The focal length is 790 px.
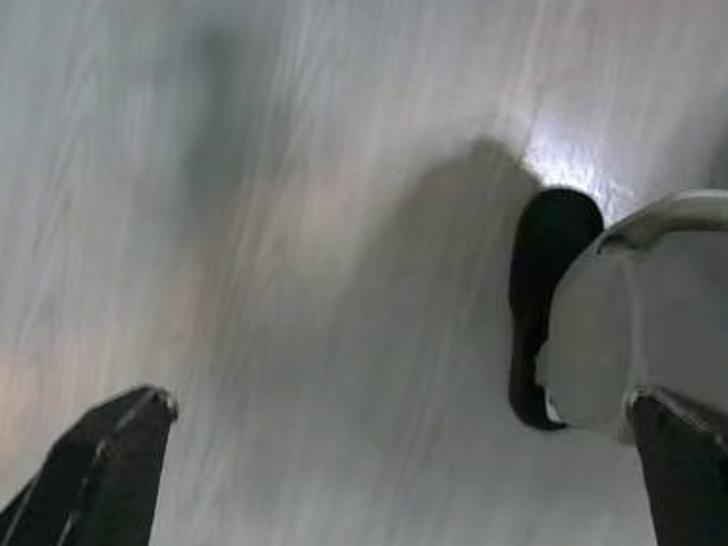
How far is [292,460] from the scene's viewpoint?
0.648 meters

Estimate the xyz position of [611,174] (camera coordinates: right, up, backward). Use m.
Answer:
(0.188, 0.075, -0.602)

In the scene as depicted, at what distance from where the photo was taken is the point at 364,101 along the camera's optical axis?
608 millimetres

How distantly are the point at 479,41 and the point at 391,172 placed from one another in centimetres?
11.8

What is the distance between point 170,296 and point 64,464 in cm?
56.7

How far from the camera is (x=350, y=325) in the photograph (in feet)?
2.069

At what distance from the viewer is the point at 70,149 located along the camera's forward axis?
2.066ft

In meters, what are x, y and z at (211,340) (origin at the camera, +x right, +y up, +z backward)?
(-0.125, -0.055, -0.640)

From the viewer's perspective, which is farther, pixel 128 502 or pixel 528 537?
pixel 528 537

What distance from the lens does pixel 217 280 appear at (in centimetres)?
63.3

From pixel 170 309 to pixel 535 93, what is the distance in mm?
334

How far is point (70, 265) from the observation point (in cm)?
64.2

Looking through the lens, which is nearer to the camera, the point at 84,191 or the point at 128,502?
the point at 128,502

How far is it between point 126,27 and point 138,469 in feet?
1.904

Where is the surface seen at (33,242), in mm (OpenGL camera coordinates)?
(-272, 25, -642)

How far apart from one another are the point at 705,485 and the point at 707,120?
1.846 ft

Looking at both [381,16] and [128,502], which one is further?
[381,16]

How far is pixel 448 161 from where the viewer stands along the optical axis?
0.609 meters

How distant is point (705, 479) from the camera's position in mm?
92

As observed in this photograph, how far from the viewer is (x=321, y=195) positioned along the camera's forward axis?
619 millimetres

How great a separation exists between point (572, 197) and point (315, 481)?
0.308m
